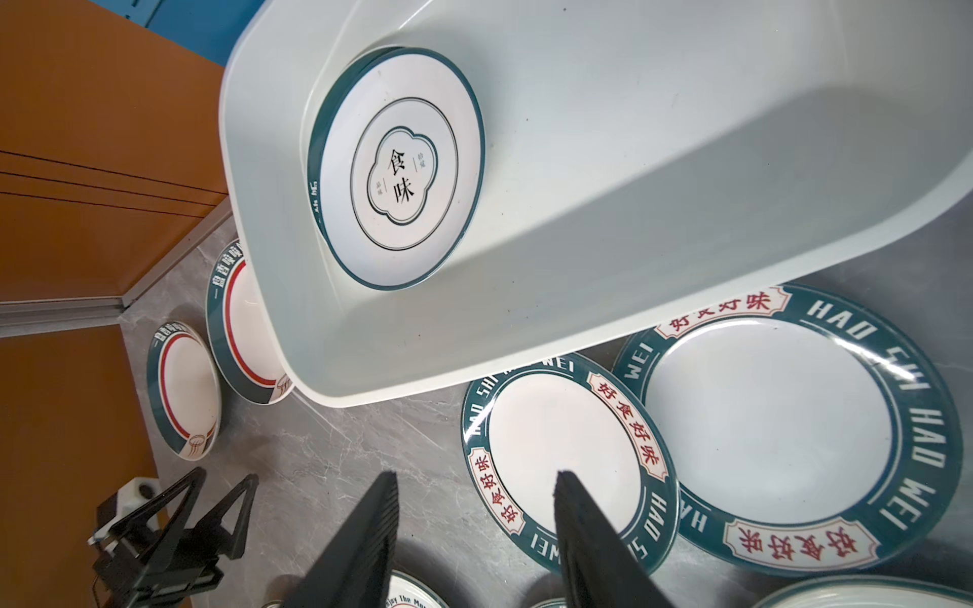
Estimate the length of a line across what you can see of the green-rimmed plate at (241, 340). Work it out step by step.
Real size ≈ 18.9 cm
Edges: (215, 263), (265, 404)
Size in the image = √((265 − 215)² + (404 − 263)²) = 150 px
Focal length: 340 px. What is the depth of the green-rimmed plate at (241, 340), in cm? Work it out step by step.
Distance from the camera = focal length × real size ÷ size in the image = 340 × 18.9 ÷ 150 = 42.8 cm
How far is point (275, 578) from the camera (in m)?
0.485
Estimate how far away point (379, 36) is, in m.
0.325
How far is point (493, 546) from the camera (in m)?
0.332
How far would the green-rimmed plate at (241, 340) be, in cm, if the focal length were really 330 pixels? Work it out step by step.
Distance from the camera = focal length × real size ÷ size in the image = 330 × 18.9 ÷ 150 = 41.6 cm
